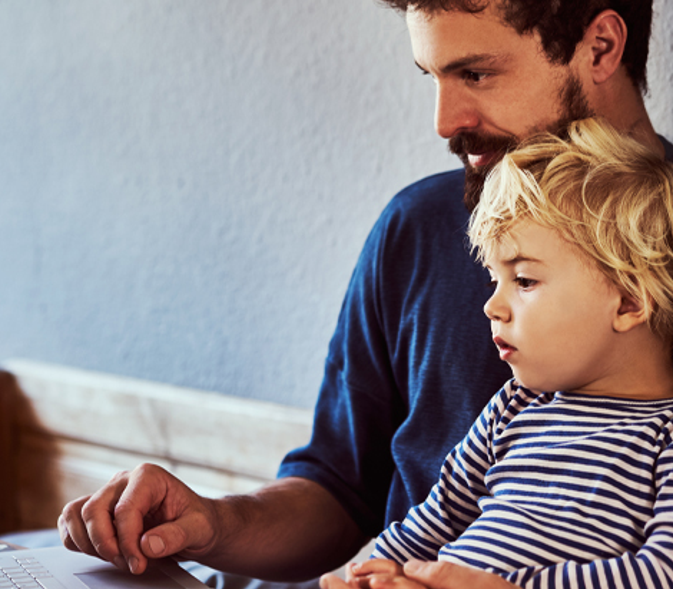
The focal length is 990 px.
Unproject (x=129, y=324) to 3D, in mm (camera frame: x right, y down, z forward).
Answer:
(-434, 63, 2086)

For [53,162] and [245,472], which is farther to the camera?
[53,162]

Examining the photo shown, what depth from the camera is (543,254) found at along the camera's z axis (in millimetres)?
970

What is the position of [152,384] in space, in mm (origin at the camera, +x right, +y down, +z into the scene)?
(-366, 179, 1984)

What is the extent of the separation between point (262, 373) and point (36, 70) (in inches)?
34.8

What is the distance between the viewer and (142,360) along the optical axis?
2.07m

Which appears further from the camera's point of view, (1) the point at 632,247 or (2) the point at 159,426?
(2) the point at 159,426

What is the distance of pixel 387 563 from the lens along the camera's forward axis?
86cm

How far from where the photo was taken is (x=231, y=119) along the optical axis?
6.10ft

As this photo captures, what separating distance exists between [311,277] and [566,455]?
0.89m

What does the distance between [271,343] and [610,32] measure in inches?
35.1

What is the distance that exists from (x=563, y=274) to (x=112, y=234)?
1.33 meters

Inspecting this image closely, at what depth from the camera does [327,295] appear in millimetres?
1763

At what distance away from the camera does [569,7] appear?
1191mm

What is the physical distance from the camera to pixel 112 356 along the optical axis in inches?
83.7

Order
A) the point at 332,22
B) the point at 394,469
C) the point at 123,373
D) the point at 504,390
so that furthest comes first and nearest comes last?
1. the point at 123,373
2. the point at 332,22
3. the point at 394,469
4. the point at 504,390

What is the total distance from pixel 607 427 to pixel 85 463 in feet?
4.58

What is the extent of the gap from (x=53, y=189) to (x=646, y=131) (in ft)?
4.56

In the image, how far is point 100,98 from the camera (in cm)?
206

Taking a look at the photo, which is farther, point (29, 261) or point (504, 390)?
point (29, 261)

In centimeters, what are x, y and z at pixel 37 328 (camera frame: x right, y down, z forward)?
(-68, 8, 227)

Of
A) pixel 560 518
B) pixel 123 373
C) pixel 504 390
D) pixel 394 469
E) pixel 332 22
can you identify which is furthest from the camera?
pixel 123 373

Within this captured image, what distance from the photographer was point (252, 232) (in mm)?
1856
